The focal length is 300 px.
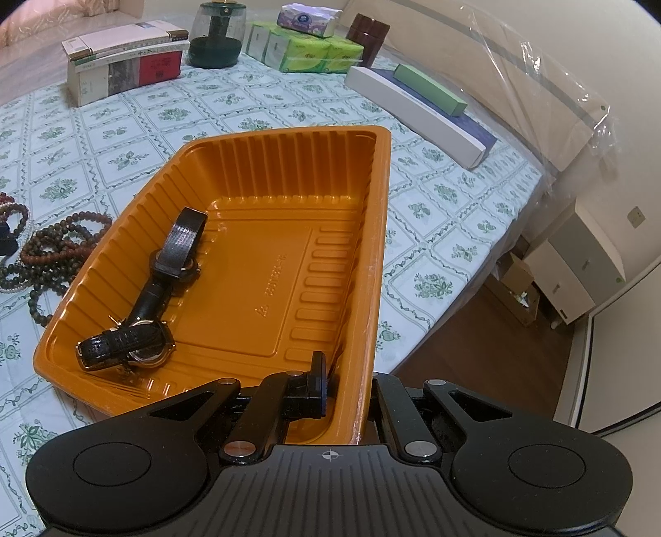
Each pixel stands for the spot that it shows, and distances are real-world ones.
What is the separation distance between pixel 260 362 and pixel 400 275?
0.193 m

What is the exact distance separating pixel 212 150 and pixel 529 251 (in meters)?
1.394

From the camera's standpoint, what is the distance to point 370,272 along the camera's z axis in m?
0.131

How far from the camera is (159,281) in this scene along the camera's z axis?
21.5 cm

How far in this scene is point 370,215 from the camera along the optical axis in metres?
0.153

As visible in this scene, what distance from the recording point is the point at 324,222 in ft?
0.865

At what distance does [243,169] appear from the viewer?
280 mm

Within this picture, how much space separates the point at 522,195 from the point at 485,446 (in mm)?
795

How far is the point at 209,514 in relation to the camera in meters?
0.037

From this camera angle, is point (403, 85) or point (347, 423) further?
point (403, 85)

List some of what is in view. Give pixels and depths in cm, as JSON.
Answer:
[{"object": "tilted orange tray", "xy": [372, 231], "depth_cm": 14.5}]

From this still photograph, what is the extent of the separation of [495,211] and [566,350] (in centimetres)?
121.7

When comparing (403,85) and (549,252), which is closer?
(403,85)

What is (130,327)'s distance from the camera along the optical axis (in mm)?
173

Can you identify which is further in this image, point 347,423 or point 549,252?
point 549,252

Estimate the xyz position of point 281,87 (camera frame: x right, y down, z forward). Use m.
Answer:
(-0.094, -0.387, 0.506)

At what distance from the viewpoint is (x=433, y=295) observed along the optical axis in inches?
12.82

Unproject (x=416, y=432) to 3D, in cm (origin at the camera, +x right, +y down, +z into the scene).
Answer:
(1.9, 3.2, 6.1)
